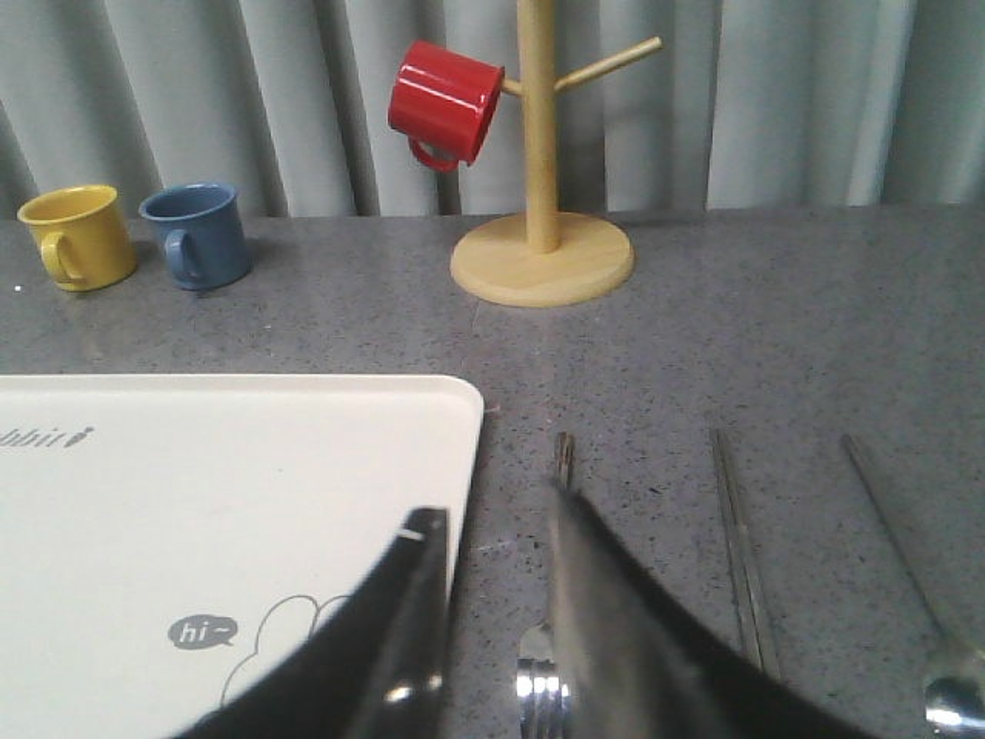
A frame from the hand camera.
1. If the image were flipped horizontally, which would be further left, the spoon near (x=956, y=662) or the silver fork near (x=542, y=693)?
the spoon
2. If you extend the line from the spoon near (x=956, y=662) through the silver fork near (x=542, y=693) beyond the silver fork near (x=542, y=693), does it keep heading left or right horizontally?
left
